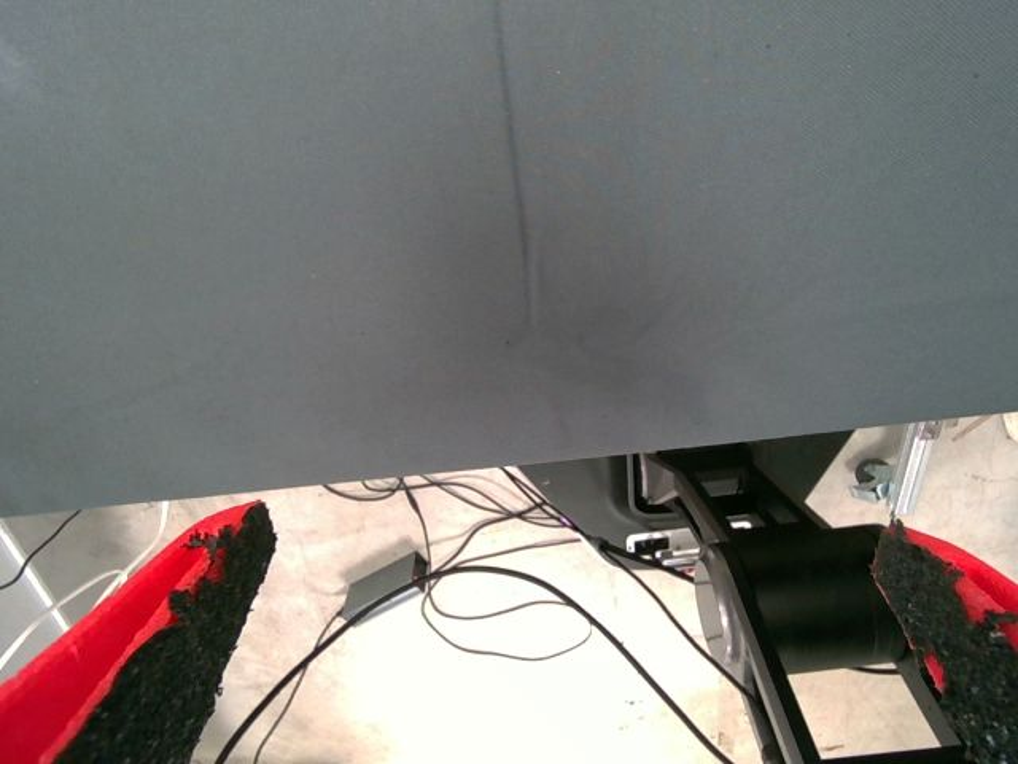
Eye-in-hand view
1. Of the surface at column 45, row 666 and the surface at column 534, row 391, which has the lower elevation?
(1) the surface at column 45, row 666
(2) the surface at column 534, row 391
2
